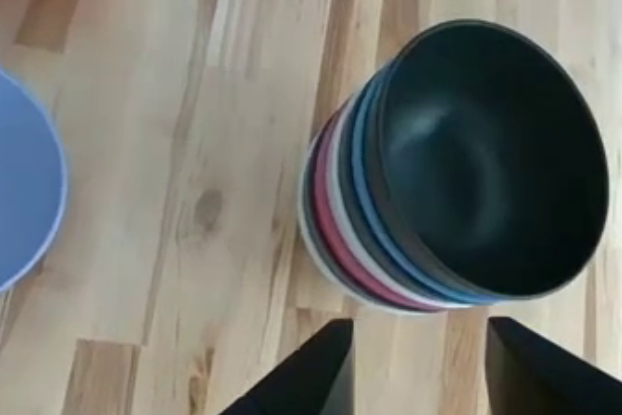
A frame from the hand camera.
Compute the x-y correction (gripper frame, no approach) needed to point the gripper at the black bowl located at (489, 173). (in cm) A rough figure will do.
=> To line the gripper up with the black bowl located at (489, 173) in its own frame, it should move 7 cm to the right and 4 cm down.
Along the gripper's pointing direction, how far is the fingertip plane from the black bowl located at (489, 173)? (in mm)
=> The black bowl located at (489, 173): 291 mm.
